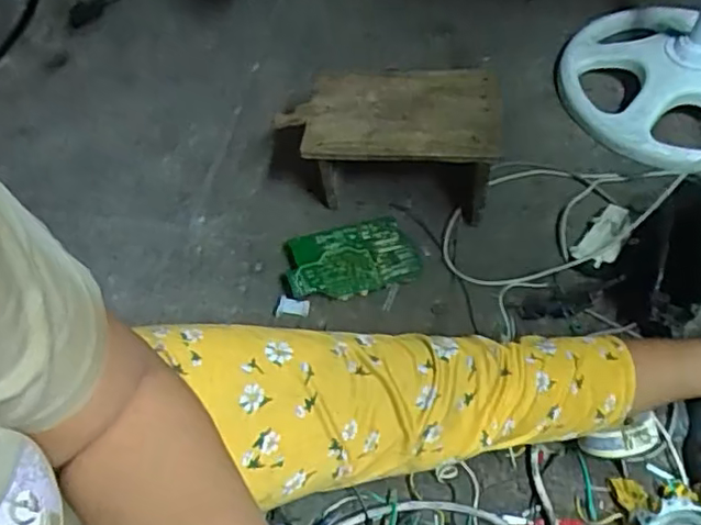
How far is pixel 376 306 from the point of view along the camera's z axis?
0.954m

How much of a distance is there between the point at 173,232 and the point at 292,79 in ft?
1.191

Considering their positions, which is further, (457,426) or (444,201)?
(444,201)

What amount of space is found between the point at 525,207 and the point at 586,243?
0.113m

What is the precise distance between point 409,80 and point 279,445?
632 mm

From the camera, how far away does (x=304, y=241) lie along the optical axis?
1.000 metres

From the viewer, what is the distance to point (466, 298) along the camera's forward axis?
0.969 m

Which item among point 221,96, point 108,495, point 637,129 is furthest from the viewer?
point 221,96

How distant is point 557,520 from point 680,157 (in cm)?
62.4

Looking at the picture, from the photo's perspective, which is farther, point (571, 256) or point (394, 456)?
point (571, 256)

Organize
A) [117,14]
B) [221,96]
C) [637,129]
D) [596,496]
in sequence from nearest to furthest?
[596,496]
[637,129]
[221,96]
[117,14]

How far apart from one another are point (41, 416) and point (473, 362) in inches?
16.73

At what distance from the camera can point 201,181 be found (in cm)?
110.9

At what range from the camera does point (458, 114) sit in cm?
95.7

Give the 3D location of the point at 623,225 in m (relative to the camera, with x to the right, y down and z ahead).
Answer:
(0.411, -0.055, 0.999)

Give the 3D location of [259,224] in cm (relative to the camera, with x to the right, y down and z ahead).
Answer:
(-14.6, -6.1, 106.8)

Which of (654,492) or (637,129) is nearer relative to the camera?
(654,492)

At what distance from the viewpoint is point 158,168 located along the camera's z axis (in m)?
1.136

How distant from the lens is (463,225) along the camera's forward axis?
40.93 inches

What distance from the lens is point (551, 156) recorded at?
45.30 inches

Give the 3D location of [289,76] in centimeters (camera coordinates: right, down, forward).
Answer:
(-11.0, -33.7, 119.9)

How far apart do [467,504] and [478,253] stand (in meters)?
0.375

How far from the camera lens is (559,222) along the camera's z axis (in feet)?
3.443
